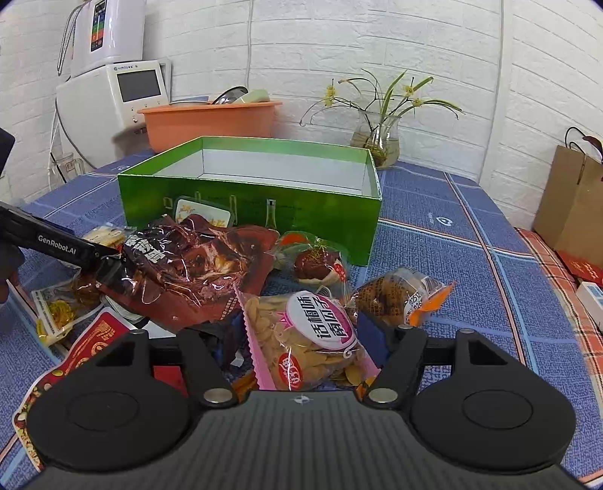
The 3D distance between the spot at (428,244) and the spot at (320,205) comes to 15.4 cm.
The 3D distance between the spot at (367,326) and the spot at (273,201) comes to 15.8 cm.
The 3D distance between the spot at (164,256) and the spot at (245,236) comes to 6.4 cm.
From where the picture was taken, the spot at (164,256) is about 18.8 cm away.
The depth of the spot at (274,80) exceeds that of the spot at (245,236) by 45.9 cm.
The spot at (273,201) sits 24.2 cm from the camera.
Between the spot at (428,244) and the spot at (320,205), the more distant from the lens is the spot at (428,244).
